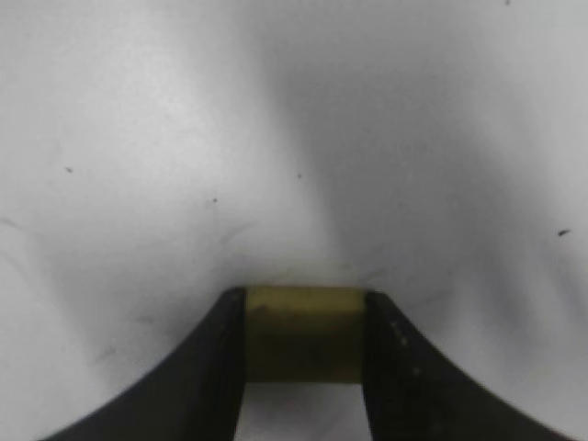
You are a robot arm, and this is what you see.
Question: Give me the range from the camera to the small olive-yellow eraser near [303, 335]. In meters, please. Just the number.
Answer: 0.11

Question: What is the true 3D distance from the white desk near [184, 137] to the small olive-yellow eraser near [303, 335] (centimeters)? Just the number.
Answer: 6

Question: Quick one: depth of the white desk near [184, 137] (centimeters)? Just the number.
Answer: 11

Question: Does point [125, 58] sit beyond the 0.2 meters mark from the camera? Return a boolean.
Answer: false

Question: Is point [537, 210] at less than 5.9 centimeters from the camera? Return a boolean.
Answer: false

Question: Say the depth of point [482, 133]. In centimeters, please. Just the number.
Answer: 11

